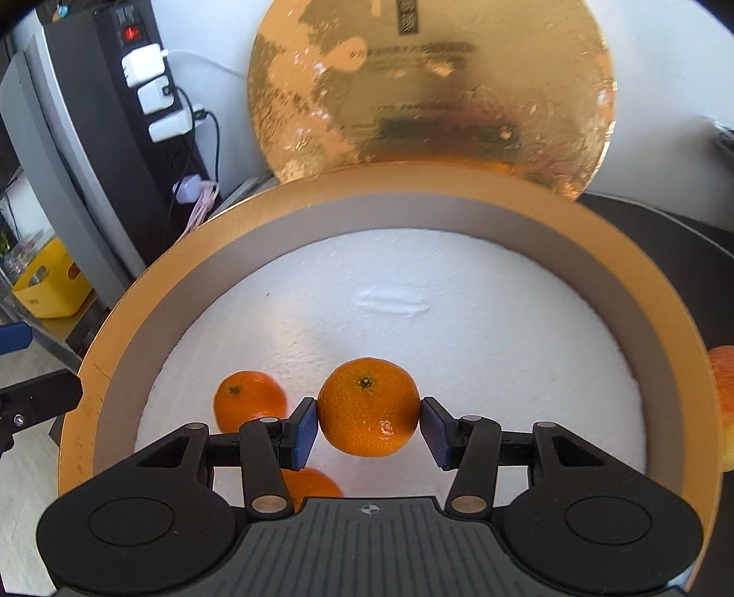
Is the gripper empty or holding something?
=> The gripper is holding something between its two fingers.
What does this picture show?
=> A black robotic gripper holds an orange citrus fruit over a large round container with a pale interior, with more fruit inside it and a shiny gold disc standing behind.
Could you tell me how far apart the round gold box @ (321, 193) and the mandarin @ (367, 407) really are (mm)?
=> roughly 206 mm
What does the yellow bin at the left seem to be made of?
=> Plastic
